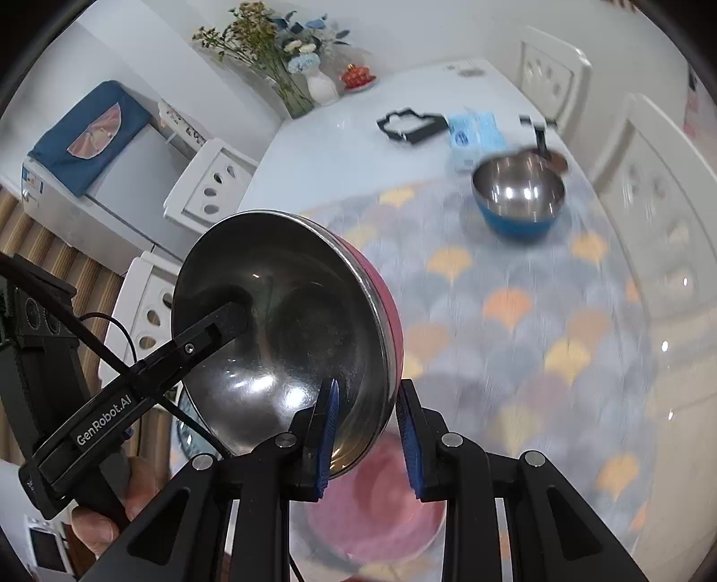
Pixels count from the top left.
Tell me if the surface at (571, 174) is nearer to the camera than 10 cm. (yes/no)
no
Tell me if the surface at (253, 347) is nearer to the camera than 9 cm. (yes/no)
no
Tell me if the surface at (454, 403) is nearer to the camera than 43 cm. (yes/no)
yes
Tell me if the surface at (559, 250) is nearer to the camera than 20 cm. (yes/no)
no
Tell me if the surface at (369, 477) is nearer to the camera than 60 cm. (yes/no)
yes
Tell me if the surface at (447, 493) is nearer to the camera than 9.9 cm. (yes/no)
yes
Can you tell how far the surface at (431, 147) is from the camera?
44.3 cm
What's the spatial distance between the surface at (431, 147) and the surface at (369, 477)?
54.7 cm
